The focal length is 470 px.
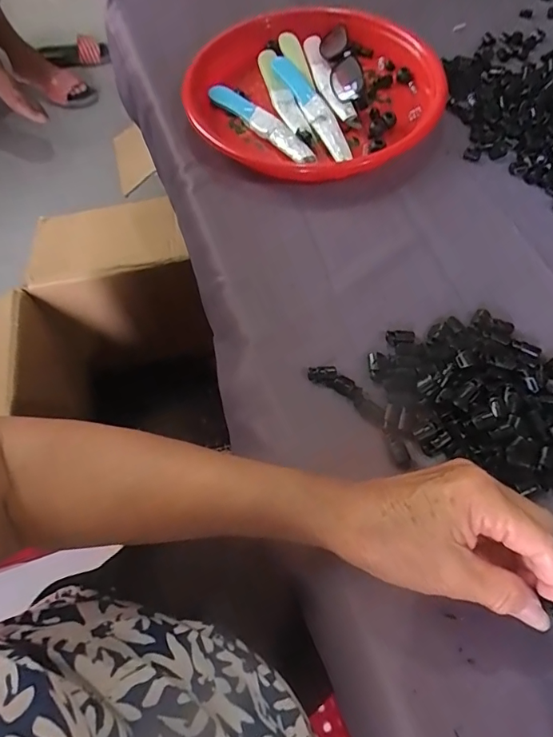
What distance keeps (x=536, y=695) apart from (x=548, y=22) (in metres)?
0.67

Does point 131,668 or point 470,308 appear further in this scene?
point 470,308

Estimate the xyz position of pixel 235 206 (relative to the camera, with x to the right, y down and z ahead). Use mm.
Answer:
(-37, -145, 419)

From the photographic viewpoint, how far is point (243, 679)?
304 millimetres

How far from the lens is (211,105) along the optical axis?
19.91 inches

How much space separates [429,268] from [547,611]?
252mm

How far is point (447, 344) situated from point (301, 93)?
1.037 feet

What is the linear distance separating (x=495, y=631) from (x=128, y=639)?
0.23m

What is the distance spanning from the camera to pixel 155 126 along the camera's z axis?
50.6 cm

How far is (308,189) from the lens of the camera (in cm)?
41.6

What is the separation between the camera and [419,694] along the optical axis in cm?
25.8

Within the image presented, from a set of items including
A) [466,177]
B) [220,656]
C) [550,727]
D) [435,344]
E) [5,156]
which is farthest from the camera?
[5,156]

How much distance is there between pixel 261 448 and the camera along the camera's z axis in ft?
1.11

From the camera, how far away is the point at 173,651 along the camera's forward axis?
0.989 feet

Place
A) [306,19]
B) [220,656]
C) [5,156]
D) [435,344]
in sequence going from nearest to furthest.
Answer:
1. [220,656]
2. [435,344]
3. [306,19]
4. [5,156]

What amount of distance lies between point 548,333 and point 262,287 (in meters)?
0.23

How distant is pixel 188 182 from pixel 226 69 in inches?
6.37

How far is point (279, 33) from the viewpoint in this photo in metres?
0.52

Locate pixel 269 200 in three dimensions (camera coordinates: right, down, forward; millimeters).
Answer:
(-6, -147, 408)

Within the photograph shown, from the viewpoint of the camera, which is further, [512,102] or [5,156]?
[5,156]

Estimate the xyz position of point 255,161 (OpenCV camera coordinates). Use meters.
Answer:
(-0.019, -0.188, 0.425)

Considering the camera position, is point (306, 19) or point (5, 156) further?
point (5, 156)

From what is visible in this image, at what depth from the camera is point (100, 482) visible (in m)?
0.29
